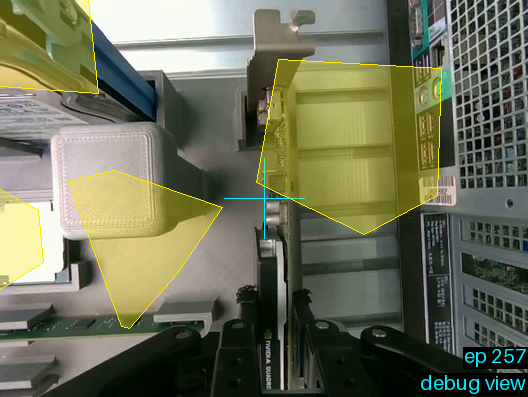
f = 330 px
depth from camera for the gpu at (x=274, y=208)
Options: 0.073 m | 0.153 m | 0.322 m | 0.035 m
0.153 m
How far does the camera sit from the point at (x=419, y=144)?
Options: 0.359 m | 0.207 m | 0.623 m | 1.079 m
0.207 m
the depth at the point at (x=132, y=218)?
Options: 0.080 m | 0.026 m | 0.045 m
0.080 m
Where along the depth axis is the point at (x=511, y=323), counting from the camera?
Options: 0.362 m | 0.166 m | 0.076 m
0.166 m
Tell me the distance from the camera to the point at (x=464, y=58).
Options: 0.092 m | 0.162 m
0.162 m
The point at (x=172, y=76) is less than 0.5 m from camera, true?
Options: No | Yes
Yes
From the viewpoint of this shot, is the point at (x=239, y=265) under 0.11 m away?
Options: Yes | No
No
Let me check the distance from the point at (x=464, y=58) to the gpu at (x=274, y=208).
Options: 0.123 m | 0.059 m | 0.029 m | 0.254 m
0.123 m
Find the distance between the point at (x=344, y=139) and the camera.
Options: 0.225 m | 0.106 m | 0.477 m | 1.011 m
0.225 m
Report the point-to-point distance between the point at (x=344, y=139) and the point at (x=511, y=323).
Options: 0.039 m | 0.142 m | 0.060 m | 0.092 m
0.142 m
